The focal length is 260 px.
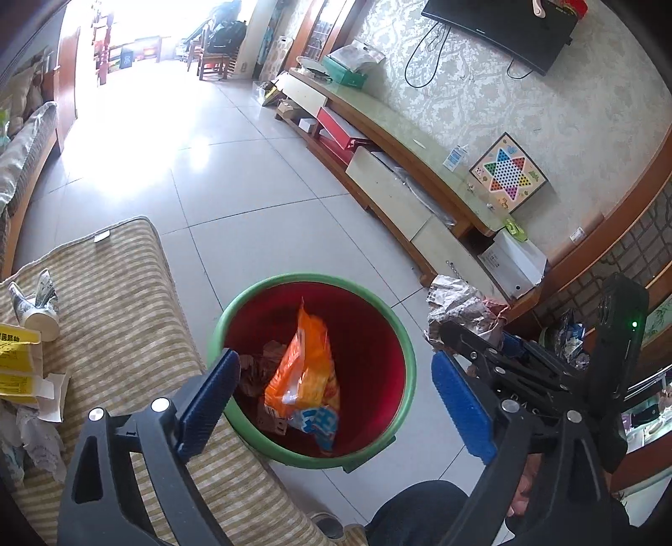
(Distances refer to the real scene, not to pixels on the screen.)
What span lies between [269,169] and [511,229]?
1131 millimetres

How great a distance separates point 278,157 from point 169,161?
580mm

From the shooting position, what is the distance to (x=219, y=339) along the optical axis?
23.8 cm

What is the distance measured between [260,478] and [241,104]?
2.18m

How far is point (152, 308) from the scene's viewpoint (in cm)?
21.2

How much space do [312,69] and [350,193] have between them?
0.86m

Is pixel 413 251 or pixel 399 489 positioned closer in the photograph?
pixel 399 489

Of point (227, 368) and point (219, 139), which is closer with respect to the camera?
point (227, 368)

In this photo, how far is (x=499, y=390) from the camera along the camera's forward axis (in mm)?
112

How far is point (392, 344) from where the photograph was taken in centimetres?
34.4

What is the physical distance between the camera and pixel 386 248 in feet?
3.70

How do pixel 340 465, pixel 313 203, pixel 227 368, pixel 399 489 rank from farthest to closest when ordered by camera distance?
pixel 313 203 → pixel 399 489 → pixel 340 465 → pixel 227 368

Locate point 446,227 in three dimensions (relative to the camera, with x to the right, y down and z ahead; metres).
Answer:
(0.421, -0.213, 0.913)

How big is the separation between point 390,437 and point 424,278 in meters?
0.89

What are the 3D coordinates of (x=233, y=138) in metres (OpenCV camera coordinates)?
(-0.591, -0.825, 1.227)

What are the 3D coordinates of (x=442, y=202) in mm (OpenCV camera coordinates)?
(404, -307, 893)

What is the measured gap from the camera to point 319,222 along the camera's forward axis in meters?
1.06

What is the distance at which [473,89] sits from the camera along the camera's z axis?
2.889 feet

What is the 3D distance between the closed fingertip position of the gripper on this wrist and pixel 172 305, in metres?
0.20

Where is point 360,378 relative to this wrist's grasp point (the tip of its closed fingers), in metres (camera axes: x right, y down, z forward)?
(0.039, 0.122, 0.275)

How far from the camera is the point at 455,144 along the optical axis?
3.605 feet

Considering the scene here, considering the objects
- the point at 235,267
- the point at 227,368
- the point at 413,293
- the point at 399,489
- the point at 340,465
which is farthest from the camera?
the point at 413,293

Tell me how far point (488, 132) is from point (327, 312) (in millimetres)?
1209

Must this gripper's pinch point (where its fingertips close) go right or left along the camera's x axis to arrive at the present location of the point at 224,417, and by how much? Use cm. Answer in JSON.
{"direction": "left", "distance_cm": 10.0}

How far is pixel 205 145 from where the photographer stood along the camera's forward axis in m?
1.11

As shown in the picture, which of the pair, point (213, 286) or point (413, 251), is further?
point (413, 251)

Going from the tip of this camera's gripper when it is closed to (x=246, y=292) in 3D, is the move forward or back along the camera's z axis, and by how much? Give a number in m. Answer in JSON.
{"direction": "forward", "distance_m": 0.160}
